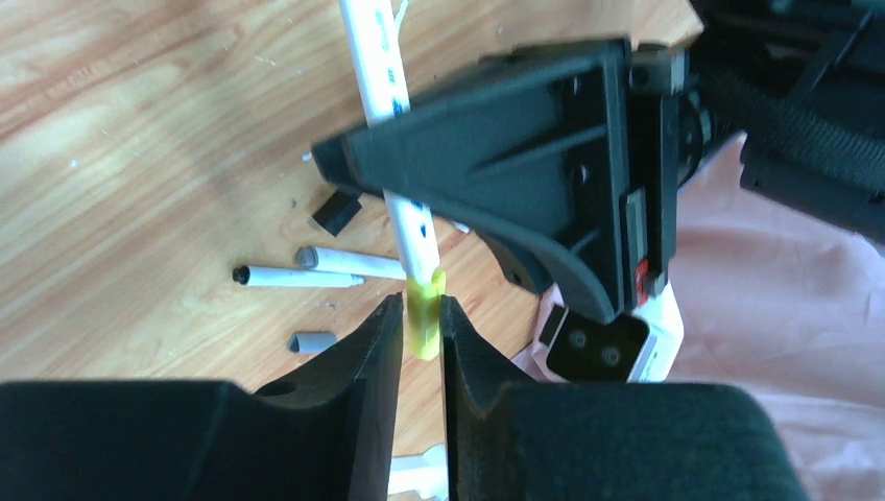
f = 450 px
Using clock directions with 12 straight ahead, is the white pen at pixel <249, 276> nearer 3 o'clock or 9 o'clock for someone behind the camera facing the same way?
9 o'clock

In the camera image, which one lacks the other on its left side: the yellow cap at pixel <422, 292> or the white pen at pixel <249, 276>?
the white pen

